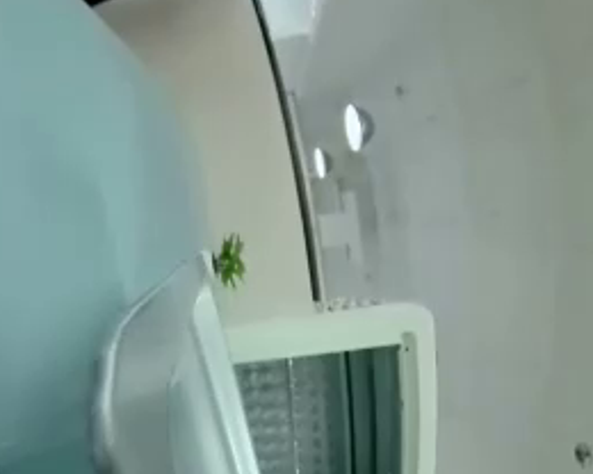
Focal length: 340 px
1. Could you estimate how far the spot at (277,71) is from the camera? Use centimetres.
89.1cm
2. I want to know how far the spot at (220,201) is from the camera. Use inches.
34.5in
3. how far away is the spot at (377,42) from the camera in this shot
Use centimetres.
437.3cm
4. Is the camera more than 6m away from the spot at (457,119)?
nope
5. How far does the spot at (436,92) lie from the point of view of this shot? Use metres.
3.965m
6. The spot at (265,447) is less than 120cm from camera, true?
yep
